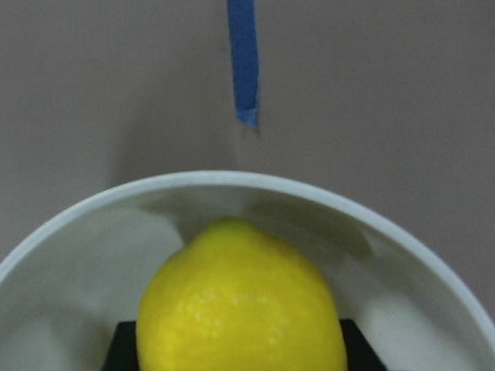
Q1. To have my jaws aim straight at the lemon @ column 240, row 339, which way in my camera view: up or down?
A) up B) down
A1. A) up

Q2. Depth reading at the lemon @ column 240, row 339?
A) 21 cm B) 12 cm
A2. B) 12 cm

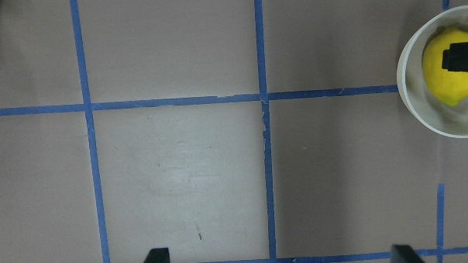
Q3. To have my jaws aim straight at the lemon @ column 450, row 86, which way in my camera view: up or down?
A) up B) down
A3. A) up

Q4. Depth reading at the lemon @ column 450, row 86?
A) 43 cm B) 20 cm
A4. A) 43 cm

